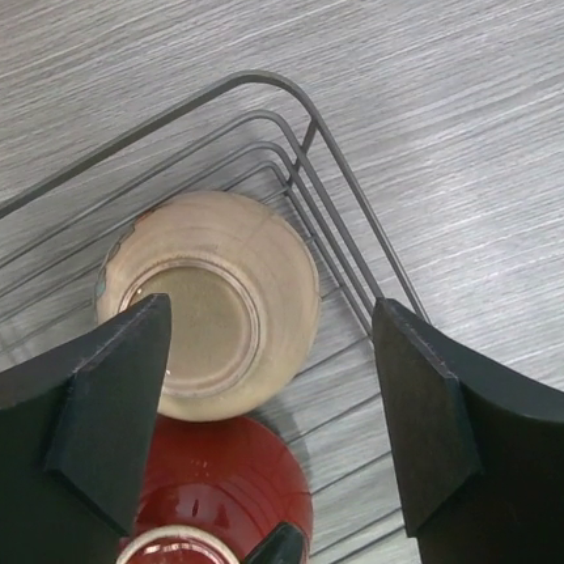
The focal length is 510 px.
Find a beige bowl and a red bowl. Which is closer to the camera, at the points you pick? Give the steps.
Beige bowl: pixel (237, 270), depth ≈ 20.7 cm
Red bowl: pixel (221, 482), depth ≈ 23.7 cm
Compare the depths: 20.7 < 23.7
Closer to the camera: beige bowl
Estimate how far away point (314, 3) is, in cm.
28.4
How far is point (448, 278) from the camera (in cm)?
28.9
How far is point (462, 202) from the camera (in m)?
0.287
